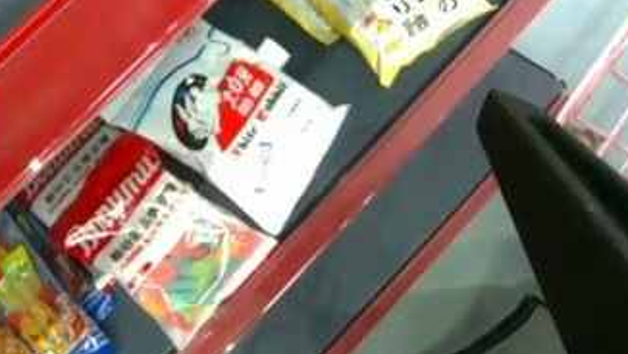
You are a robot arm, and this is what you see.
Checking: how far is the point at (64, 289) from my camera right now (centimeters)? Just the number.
54.2
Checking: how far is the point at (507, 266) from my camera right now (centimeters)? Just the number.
106.0
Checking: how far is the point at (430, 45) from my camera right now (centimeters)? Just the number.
61.5
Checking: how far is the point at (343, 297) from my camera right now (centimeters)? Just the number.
94.4
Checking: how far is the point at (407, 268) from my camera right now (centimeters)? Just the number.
96.6
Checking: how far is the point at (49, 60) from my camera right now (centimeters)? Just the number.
18.7
